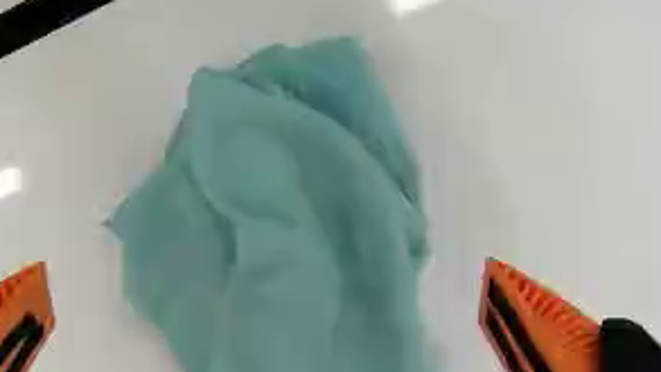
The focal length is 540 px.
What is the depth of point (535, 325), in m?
0.143
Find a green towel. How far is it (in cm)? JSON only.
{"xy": [274, 237], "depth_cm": 27.3}
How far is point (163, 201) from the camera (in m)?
0.307
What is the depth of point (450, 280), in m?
0.312
